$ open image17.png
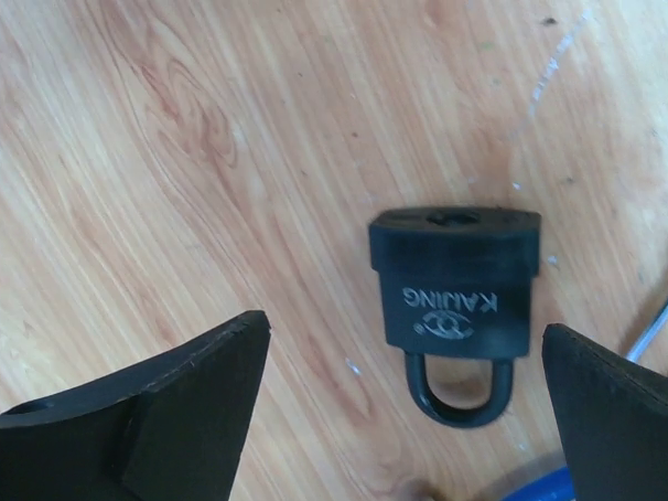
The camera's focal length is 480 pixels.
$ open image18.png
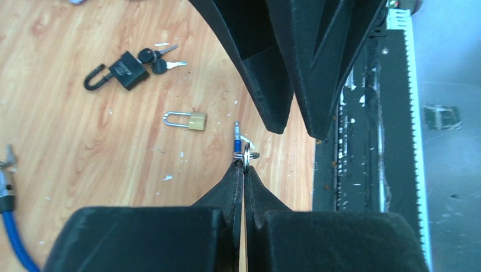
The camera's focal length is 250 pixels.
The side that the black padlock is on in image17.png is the right.
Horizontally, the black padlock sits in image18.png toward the left.
